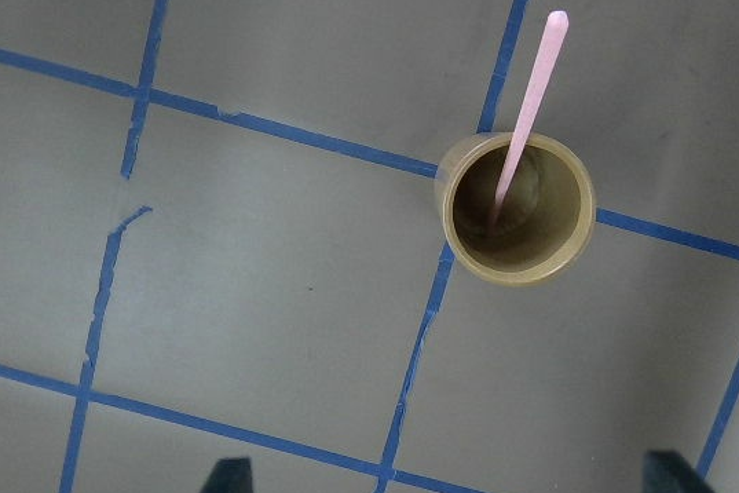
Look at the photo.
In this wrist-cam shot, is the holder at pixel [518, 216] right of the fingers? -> Yep.
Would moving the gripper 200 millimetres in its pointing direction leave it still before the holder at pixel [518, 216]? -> Yep.
